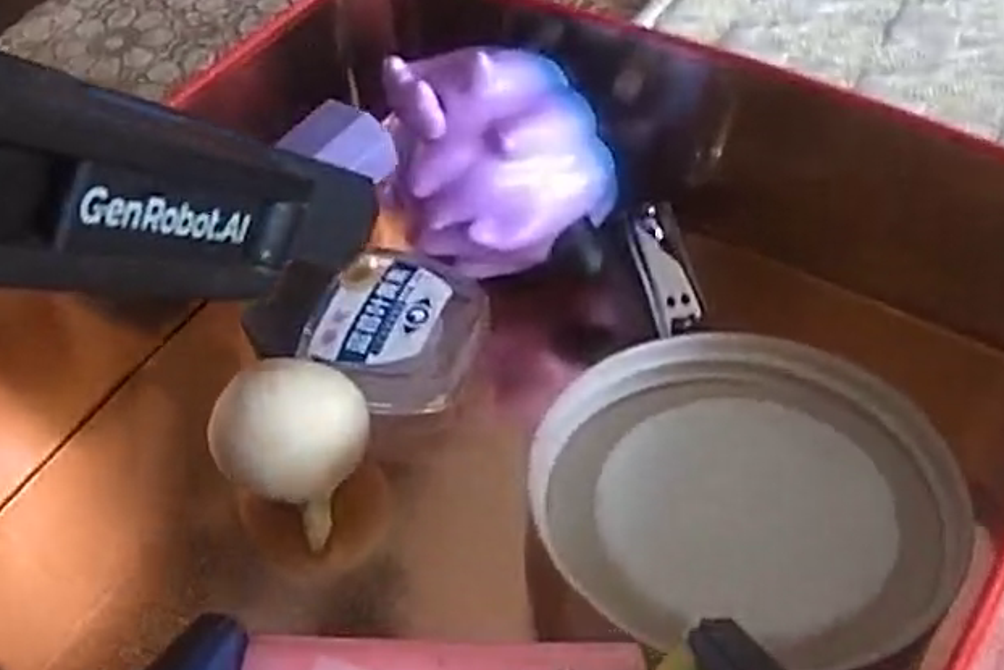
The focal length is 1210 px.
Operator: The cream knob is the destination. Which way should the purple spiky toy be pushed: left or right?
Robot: left
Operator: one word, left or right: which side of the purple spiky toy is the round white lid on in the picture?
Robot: right
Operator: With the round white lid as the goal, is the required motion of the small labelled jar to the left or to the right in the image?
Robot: right
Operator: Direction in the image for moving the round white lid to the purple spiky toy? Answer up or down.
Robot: up
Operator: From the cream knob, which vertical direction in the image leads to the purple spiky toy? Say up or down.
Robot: up
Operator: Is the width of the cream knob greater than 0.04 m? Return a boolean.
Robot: false
